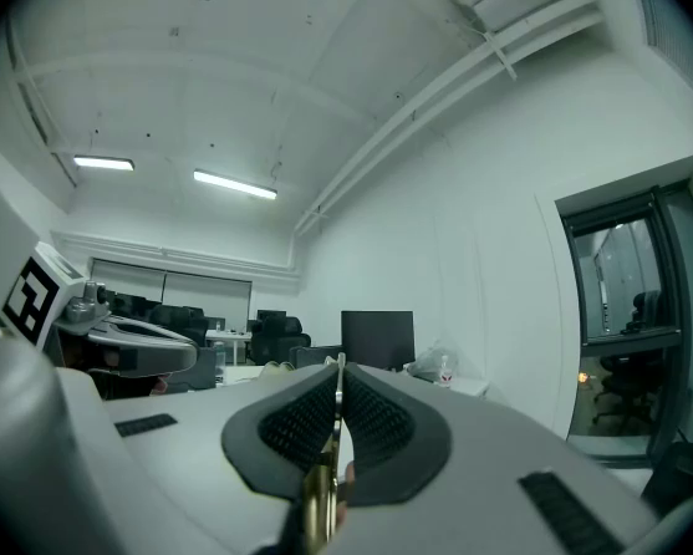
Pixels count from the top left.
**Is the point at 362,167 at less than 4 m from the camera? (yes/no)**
yes

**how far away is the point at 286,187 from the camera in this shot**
roughly 3.15 m

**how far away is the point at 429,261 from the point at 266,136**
roughly 2.70 m

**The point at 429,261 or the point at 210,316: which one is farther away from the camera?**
the point at 210,316

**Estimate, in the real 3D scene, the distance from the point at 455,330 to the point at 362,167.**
roughly 2.03 m

